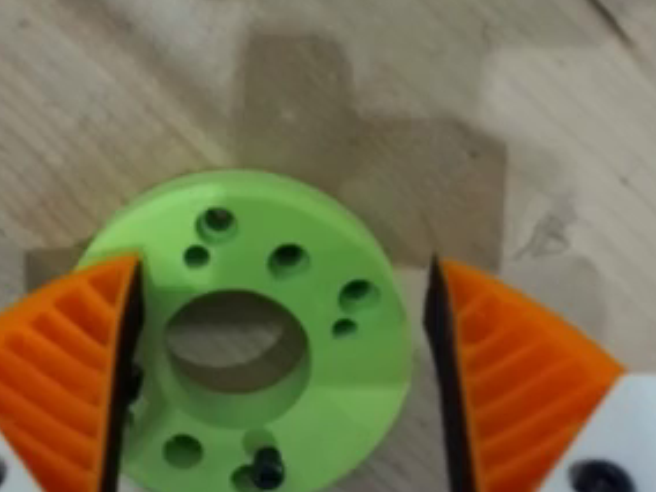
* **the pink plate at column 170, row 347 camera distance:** Not in this picture.
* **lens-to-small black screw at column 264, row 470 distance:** 21.3 cm.
